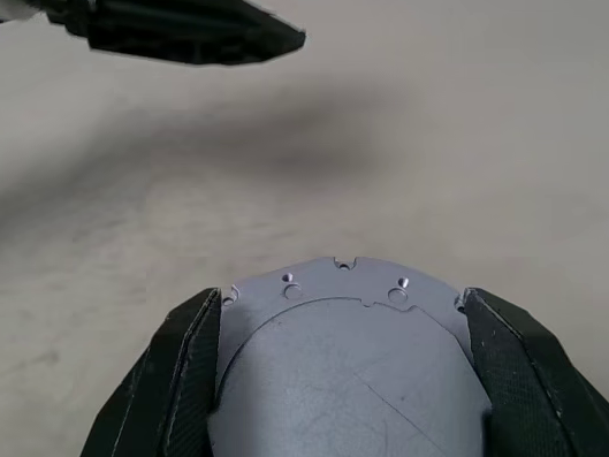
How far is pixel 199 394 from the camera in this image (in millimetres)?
79

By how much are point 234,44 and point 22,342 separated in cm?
15.7

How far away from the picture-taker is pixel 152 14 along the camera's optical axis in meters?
0.191

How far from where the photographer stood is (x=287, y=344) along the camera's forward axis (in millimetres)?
97

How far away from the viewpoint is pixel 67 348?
183 millimetres

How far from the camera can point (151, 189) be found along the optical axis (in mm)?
254

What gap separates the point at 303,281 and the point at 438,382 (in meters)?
0.038

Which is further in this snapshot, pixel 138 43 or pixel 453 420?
pixel 138 43

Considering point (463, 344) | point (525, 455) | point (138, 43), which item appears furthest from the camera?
point (138, 43)

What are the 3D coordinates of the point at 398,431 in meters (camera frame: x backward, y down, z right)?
(-0.083, 0.037, 0.017)

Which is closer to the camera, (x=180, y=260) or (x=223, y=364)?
(x=223, y=364)

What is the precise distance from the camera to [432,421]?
0.275ft

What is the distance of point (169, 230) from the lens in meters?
0.227

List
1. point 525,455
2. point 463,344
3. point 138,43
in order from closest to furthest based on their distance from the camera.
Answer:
point 525,455
point 463,344
point 138,43

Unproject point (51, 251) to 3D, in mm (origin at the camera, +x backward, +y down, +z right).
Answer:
(-230, 12, -130)

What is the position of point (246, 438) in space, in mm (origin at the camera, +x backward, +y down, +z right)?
(-83, 39, -11)

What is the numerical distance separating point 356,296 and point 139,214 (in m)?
0.169

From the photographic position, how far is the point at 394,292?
0.106 m

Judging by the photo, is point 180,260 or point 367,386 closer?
point 367,386

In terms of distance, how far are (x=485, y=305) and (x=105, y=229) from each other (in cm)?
20.1

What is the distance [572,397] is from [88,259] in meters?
0.212

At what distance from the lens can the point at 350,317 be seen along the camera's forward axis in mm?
101
